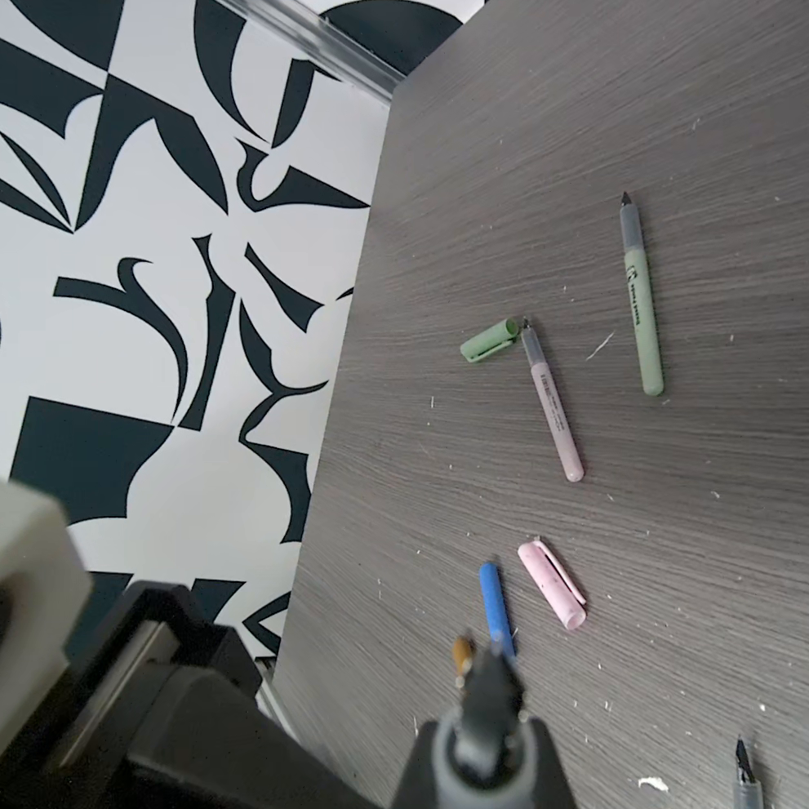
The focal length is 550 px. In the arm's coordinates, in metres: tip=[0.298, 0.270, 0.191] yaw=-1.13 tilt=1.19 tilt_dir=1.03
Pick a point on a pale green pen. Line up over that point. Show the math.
Pale green pen: pixel (642, 312)
Going straight down, the gripper lands at: (474, 747)
Offset right in the picture ≈ -0.060 m (measured in the arm's xy plane; from this camera angle, the point appears right of the landing spot)
Offset up in the picture ≈ 0.183 m
Picture right, in the arm's axes = (cos(yaw), sin(yaw)) = (cos(-1.13), sin(-1.13)) = (0.427, -0.904)
Picture up, in the arm's axes = (-sin(yaw), cos(yaw)) = (0.904, 0.427)
Move = offset right × picture right + offset up × picture up = -0.060 × (0.427, -0.904) + 0.183 × (0.904, 0.427) = (0.140, 0.132) m
Target = tip + move = (0.298, 0.270) + (0.140, 0.132) = (0.438, 0.402) m
Length of the move = √(0.140² + 0.132²) = 0.192 m
Lined up already (within 0.02 m)? 0.192 ≥ 0.02, so no
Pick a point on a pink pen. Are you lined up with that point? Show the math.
Pink pen: pixel (552, 400)
Going straight down, the gripper lands at: (474, 747)
Offset right in the picture ≈ -0.134 m (measured in the arm's xy plane; from this camera angle, the point appears right of the landing spot)
Offset up in the picture ≈ 0.164 m
Picture right, in the arm's axes = (cos(yaw), sin(yaw)) = (cos(-1.13), sin(-1.13)) = (0.427, -0.904)
Picture up, in the arm's axes = (-sin(yaw), cos(yaw)) = (0.904, 0.427)
Move = offset right × picture right + offset up × picture up = -0.134 × (0.427, -0.904) + 0.164 × (0.904, 0.427) = (0.091, 0.191) m
Target = tip + move = (0.298, 0.270) + (0.091, 0.191) = (0.389, 0.461) m
Length of the move = √(0.091² + 0.191²) = 0.212 m
Lined up (within 0.02 m)? 0.212 ≥ 0.02, so no
